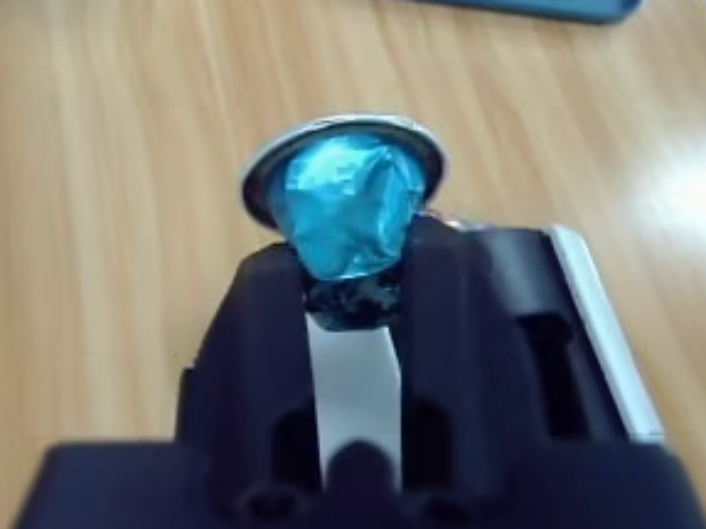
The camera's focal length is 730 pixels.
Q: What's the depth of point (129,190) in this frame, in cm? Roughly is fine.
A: 40 cm
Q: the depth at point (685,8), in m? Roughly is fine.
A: 0.55 m
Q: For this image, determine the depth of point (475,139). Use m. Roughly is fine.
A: 0.46 m
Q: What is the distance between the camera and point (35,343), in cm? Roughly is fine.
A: 36 cm
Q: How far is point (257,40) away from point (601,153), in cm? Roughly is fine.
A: 23 cm
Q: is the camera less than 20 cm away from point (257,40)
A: no
